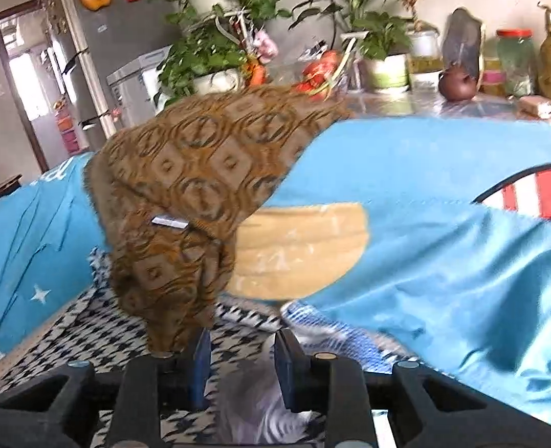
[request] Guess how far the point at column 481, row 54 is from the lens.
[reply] 2.5 ft.
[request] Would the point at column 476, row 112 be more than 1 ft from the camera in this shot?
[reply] Yes.
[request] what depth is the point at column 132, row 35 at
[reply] 5.7 ft.
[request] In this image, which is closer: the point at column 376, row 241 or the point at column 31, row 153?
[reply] The point at column 376, row 241.
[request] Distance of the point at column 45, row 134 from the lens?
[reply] 11.5 ft.
